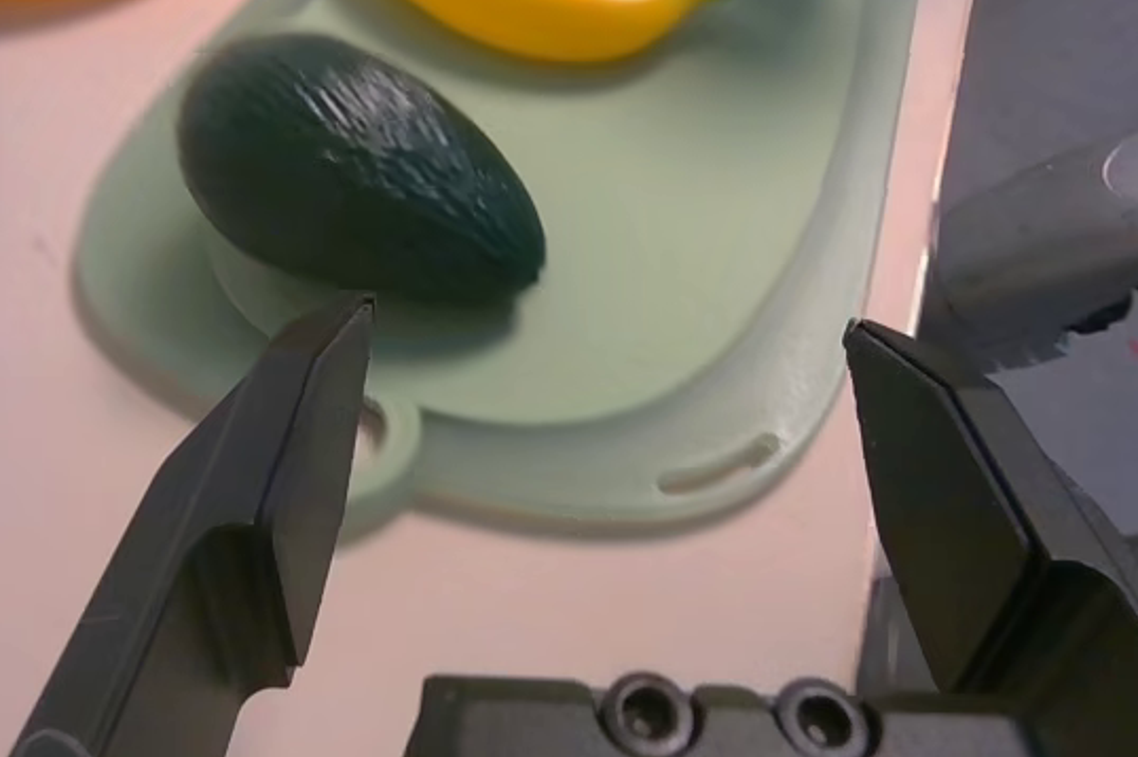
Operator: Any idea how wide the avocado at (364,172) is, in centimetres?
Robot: roughly 5.2 centimetres
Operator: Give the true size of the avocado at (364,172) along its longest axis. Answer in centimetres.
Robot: 9.1 centimetres.
